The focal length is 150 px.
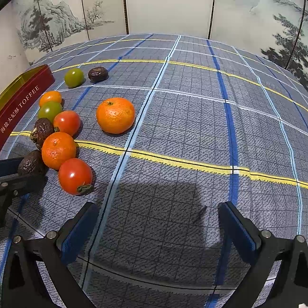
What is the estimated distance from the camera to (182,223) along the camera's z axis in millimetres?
102

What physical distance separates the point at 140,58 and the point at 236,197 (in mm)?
305

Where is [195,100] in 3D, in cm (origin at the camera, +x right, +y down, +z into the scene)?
(5.4, -7.1, 17.8)

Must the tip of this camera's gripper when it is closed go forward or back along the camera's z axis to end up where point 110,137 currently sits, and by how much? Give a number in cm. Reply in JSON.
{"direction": "forward", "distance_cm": 2.2}

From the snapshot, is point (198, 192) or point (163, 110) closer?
point (198, 192)

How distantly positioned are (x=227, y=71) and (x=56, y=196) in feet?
1.137

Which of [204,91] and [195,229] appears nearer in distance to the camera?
[195,229]

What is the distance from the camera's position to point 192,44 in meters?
0.343

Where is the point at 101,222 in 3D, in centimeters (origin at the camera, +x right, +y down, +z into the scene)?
(-4.3, 5.5, 10.4)

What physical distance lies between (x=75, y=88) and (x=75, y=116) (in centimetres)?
11.4

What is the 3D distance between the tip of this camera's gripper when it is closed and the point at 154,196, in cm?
1.5

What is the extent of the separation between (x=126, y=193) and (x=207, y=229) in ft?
0.238

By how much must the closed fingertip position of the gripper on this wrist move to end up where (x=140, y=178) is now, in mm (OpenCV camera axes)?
(-16, -21, -4)

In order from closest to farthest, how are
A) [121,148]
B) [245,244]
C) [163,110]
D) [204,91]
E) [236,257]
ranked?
[245,244] → [236,257] → [121,148] → [163,110] → [204,91]

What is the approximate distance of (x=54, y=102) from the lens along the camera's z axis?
0.150 metres

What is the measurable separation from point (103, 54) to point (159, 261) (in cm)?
43.2

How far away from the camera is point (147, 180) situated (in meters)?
0.122

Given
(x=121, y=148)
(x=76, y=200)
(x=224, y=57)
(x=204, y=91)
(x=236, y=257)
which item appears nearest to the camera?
(x=236, y=257)

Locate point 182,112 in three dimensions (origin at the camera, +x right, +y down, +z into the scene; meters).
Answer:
(0.033, -0.049, 0.166)

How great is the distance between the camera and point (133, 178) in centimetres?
12.3

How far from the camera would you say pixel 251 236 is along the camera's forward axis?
0.056 m

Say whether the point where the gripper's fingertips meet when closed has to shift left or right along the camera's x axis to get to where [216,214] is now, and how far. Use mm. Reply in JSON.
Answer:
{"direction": "right", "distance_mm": 46}

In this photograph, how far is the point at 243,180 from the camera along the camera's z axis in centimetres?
11.7

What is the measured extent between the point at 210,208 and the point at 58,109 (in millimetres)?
204

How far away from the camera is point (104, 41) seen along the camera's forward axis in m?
0.411

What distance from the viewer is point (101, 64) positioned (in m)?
0.264

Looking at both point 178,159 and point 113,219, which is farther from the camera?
point 178,159
